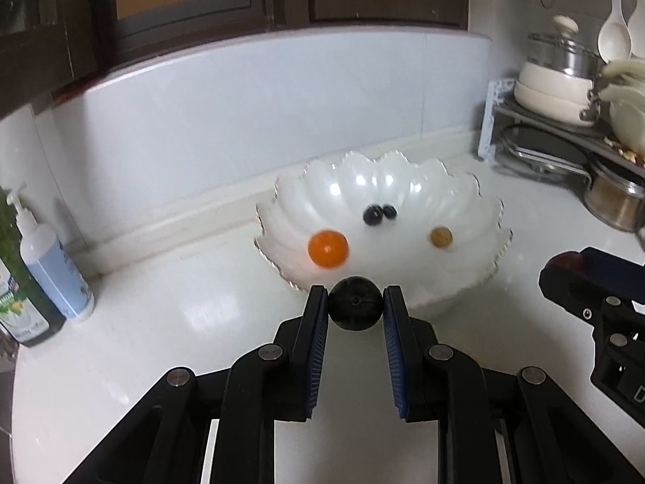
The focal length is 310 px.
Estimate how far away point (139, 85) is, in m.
0.268
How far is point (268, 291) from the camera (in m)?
0.325
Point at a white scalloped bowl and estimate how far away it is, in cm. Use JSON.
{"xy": [396, 252], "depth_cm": 36.3}
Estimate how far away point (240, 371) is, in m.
0.066
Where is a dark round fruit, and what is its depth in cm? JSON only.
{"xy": [354, 299], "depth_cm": 11.5}
